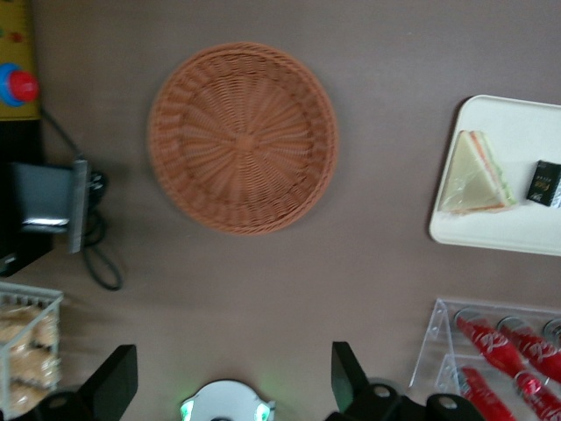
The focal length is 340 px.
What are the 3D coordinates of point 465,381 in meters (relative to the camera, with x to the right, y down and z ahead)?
(0.333, 0.304, 0.617)

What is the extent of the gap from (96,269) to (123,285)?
0.185ft

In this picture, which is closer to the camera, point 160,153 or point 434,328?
point 160,153

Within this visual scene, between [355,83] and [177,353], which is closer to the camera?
[355,83]

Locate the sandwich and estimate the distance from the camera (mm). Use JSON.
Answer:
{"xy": [477, 173], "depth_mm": 602}

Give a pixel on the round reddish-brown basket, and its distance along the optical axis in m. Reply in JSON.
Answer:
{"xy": [243, 139], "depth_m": 0.566}

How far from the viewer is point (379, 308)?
0.683m

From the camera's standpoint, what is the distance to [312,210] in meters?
0.618

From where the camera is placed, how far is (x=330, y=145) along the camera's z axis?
1.732 ft

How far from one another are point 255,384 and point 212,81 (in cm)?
61.2

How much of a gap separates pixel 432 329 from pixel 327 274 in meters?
0.258

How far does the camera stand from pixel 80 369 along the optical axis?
0.709 metres

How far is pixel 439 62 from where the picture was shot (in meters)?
0.550

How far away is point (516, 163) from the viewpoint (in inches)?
23.68

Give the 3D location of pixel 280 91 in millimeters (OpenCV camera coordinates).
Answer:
(-3, -197, 542)

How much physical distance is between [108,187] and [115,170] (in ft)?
0.111

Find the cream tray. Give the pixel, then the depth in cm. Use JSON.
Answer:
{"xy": [516, 230], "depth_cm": 64.0}

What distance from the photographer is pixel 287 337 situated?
0.698 meters

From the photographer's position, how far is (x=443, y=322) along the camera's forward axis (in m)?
0.695

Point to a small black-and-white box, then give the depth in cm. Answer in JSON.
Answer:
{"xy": [547, 183], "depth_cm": 57.7}

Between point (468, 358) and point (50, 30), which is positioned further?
point (468, 358)
